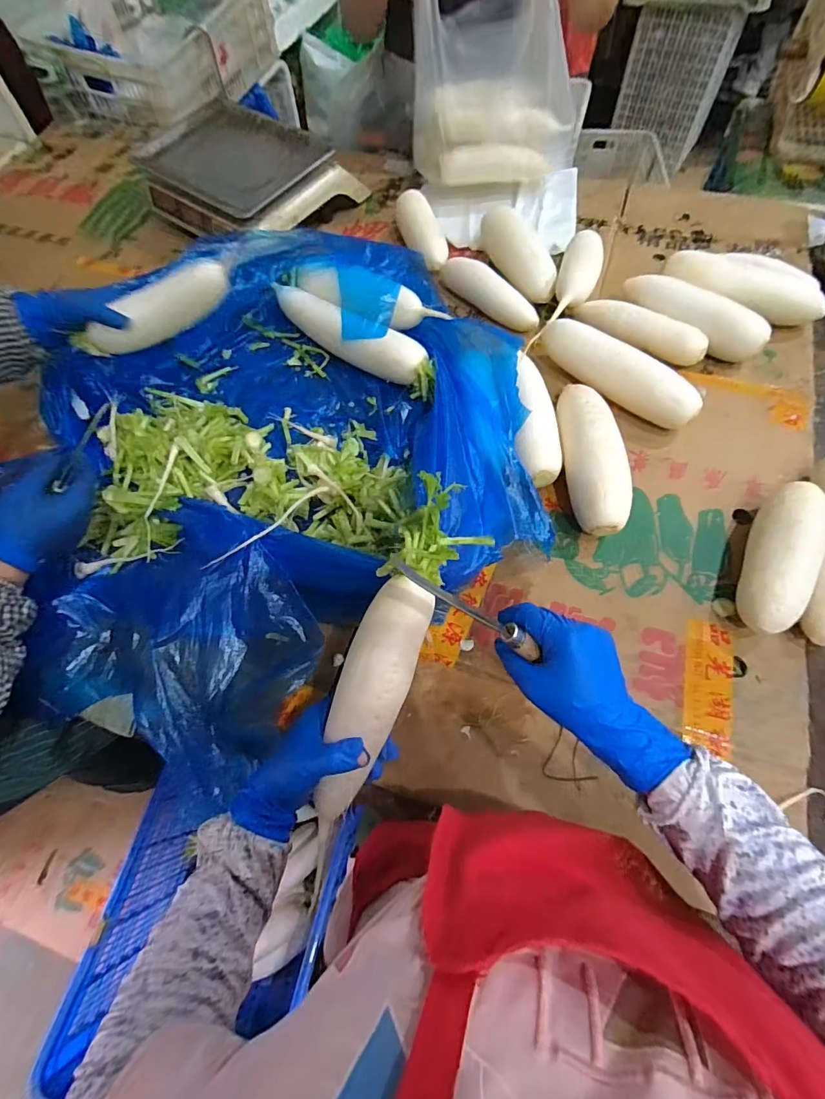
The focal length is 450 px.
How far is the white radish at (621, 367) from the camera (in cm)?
63.7
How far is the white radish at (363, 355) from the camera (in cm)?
69.0
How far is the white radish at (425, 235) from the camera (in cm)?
82.0
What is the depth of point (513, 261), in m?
0.738
